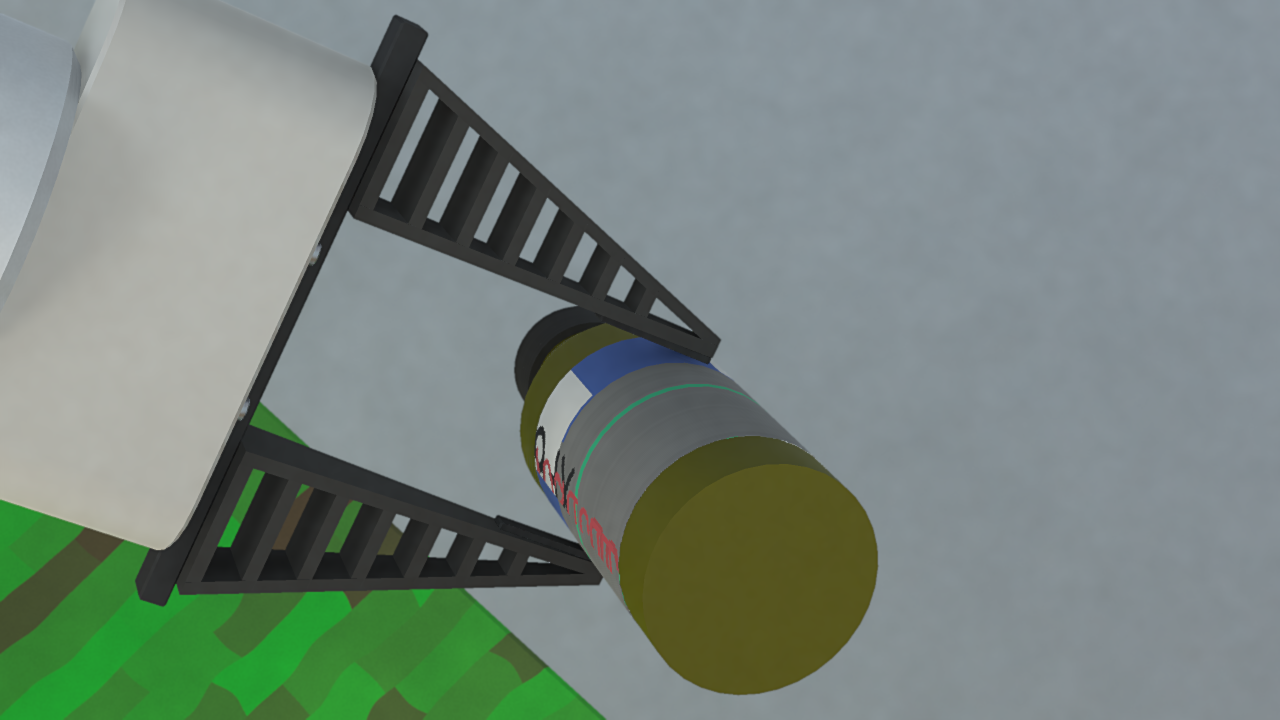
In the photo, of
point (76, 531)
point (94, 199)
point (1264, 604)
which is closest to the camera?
point (94, 199)

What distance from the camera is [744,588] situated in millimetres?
416

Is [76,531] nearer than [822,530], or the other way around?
[822,530]

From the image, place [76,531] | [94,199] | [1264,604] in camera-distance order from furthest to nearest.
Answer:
[1264,604] > [76,531] > [94,199]

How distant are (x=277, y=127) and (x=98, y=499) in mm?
80

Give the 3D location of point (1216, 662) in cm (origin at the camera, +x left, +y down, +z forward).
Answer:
(-41.2, 21.6, 156.2)

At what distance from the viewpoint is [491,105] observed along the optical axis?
173.4cm

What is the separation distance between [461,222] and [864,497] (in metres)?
1.197

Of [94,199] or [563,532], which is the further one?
[563,532]

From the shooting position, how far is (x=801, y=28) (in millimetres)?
1759

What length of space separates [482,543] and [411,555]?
0.050 feet

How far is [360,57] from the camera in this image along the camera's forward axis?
1.752 m

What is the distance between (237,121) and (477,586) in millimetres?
117

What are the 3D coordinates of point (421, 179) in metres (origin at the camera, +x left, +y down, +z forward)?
(0.043, -0.036, 0.433)

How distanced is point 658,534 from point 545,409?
0.074 metres

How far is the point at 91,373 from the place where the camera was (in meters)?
0.412

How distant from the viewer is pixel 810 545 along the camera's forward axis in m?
0.417

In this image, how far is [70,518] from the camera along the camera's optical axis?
42.6 cm

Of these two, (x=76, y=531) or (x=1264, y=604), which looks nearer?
(x=76, y=531)

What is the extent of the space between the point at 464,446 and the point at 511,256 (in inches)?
46.99

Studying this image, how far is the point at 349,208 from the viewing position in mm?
430

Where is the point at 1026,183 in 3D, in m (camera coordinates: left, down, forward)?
(-0.301, -0.138, 1.705)

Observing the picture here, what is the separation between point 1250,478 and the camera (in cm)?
161.3
